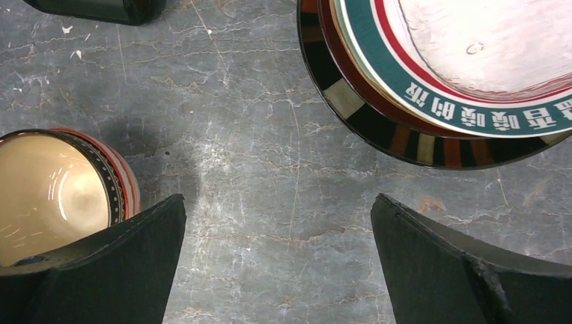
Depth reading at point 39,319, in cm?
In camera coordinates, point 39,319 has a depth of 5.9 cm.
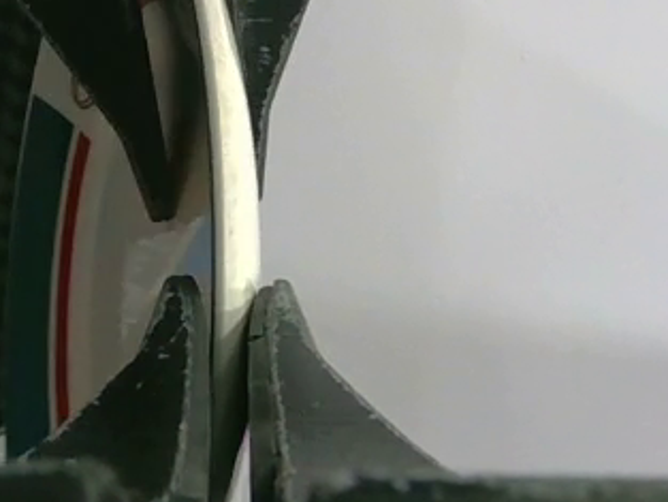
Depth reading at point 259,50, in cm?
In camera coordinates, point 259,50 has a depth of 18.3 cm.
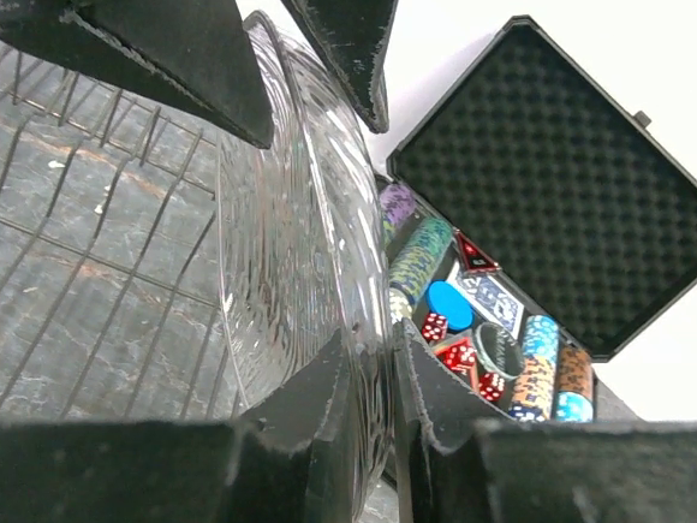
Depth reading at point 584,247, in cm?
In camera coordinates, point 584,247 has a depth of 55.2 cm.
